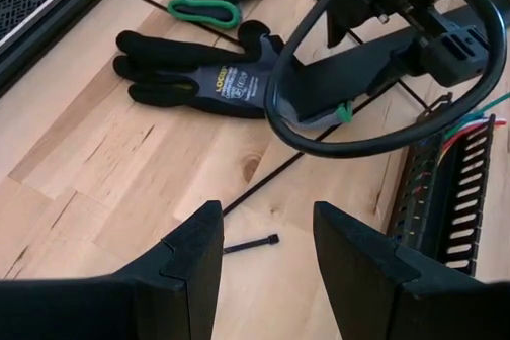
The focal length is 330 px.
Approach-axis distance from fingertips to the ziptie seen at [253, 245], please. 5.3 in
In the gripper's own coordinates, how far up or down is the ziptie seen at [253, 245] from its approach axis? down 4.0 in
